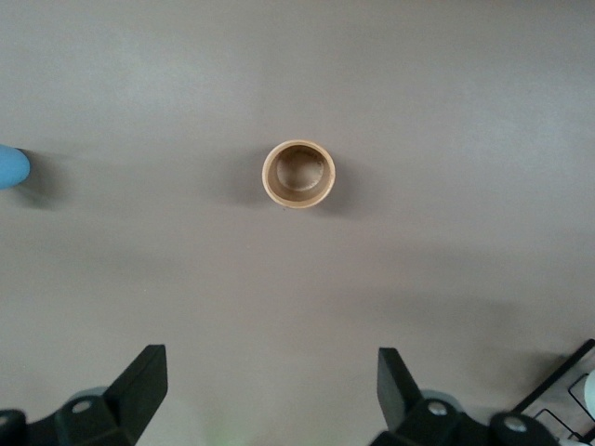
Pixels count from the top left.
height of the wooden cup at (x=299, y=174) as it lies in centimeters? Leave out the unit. 11.8
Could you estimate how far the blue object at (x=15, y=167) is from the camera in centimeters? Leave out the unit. 51.3
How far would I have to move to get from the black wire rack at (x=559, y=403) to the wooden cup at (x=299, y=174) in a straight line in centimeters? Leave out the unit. 57.5
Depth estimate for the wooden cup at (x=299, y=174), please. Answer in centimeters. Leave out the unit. 52.8
